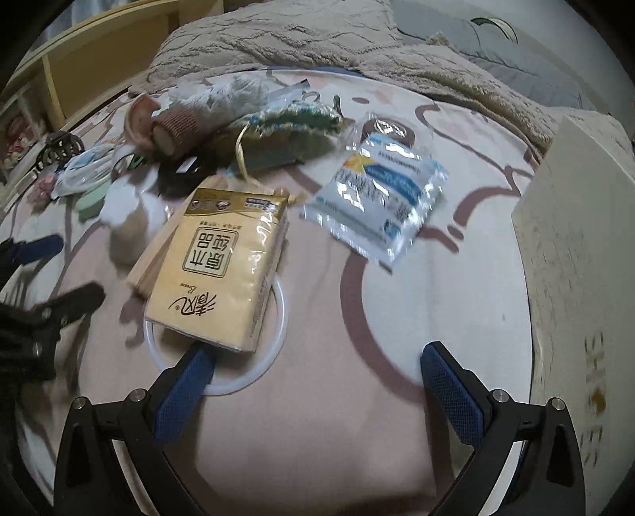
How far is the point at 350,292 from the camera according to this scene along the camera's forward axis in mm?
124

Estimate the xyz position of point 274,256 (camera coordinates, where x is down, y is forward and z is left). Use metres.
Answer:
(-0.008, 0.112, 0.021)

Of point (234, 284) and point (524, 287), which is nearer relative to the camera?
point (234, 284)

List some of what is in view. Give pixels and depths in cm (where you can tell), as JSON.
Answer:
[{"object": "white ring", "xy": [277, 341]}, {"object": "yellow tissue pack", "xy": [220, 271], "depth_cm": 9.7}, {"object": "wooden block", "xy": [158, 255], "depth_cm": 11.7}]

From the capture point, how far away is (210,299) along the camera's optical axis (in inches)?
3.63

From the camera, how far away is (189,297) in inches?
3.63

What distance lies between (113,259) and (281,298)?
0.13 meters

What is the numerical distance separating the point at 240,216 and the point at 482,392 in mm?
122

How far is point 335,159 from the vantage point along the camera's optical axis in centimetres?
18.2

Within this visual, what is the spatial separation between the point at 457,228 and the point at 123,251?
0.23 metres

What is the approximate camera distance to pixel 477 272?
0.436 ft

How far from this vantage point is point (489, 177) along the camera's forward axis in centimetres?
19.6

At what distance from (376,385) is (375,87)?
0.37 m

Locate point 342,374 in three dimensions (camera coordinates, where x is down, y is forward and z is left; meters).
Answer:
(0.044, 0.101, -0.010)

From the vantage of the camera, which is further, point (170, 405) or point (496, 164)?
point (496, 164)

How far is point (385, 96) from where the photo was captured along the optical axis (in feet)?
0.88

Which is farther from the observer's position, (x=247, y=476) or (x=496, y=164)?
(x=496, y=164)

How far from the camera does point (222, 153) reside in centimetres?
17.0
